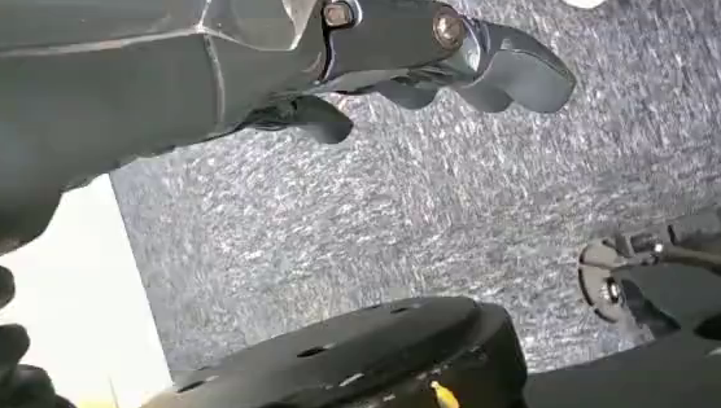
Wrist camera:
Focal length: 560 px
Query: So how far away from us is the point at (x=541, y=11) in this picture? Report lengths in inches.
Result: 9.2
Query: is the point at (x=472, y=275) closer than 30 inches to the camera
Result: yes
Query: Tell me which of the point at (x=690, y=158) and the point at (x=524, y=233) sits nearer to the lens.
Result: point at (x=690, y=158)
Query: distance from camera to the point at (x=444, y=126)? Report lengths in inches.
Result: 11.1
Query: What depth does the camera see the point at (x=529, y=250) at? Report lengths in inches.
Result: 10.3
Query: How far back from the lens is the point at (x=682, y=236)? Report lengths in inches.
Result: 8.2
